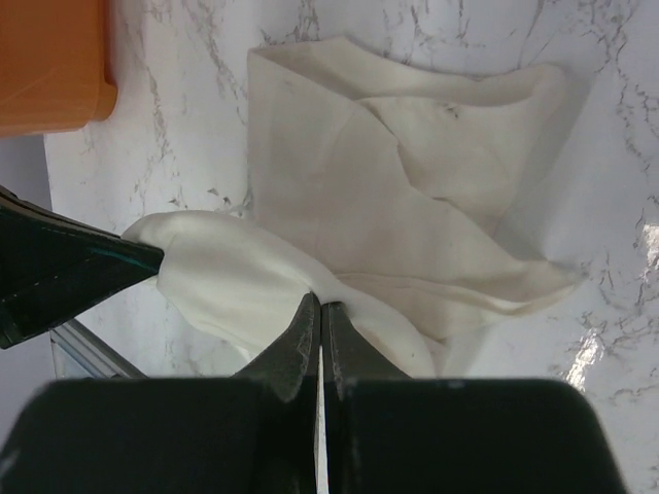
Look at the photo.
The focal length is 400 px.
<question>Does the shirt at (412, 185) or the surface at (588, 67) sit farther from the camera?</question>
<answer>The shirt at (412, 185)</answer>
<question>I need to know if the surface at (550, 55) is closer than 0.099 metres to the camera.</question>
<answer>Nope</answer>
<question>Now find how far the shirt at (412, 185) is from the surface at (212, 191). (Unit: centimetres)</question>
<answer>20.7 centimetres</answer>
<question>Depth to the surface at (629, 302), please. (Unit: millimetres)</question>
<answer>223 millimetres</answer>
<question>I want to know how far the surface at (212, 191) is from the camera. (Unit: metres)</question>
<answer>0.391 metres</answer>
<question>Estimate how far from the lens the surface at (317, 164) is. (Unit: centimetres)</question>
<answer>30.4 centimetres</answer>
